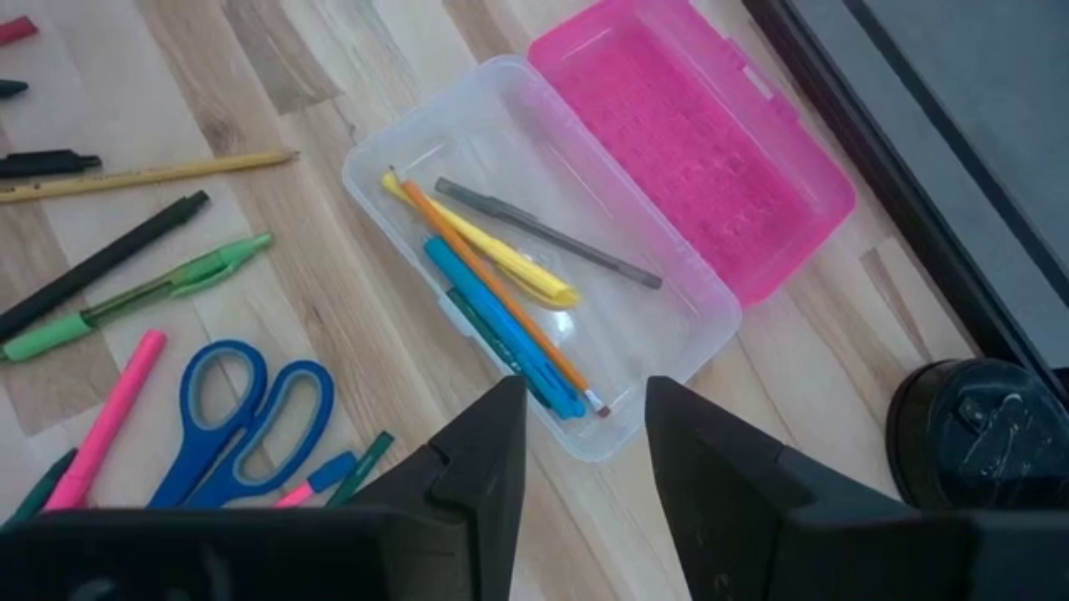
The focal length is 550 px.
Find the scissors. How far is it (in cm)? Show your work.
Pixel: (224, 486)
Opposite edges: (183, 421), (309, 453)
Apparent size = √((309 - 183)² + (453 - 421)²) = 130 px
Actual size ≈ 6.3 cm
Depth = focal length × actual size / apparent size = 550 × 6.3 / 130 = 26.7 cm
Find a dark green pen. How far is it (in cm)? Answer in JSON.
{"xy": [42, 489], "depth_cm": 25.3}
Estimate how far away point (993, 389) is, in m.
0.347
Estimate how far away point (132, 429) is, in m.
0.269
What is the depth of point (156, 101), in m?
0.313
